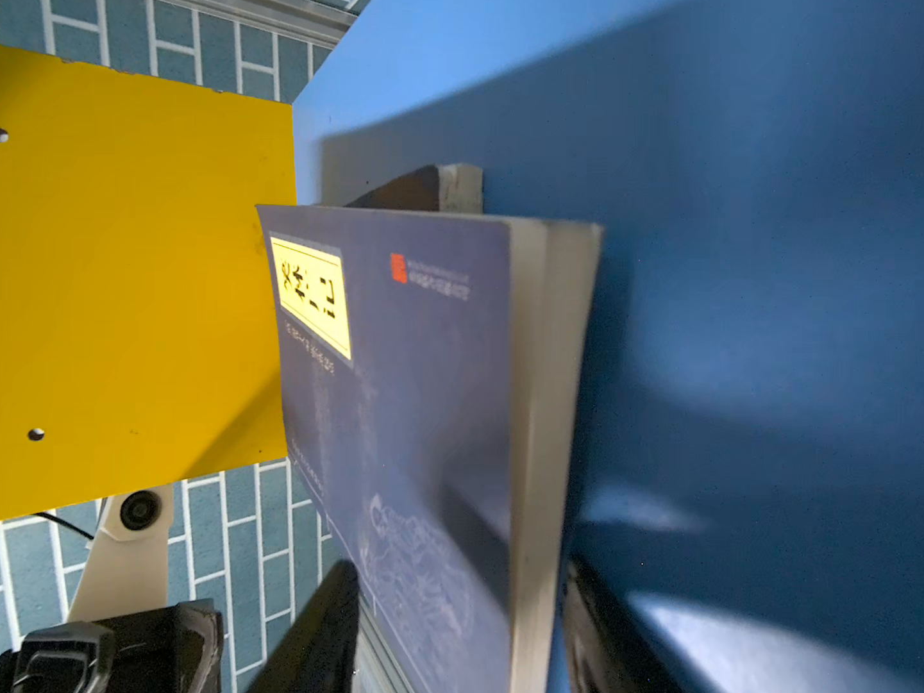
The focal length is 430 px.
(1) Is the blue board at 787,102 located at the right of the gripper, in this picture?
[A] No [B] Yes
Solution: [B] Yes
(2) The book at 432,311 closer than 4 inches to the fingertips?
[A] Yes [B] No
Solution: [A] Yes
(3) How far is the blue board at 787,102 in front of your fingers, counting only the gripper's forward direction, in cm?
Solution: 0.6 centimetres
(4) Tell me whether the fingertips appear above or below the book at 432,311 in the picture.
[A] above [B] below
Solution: [B] below
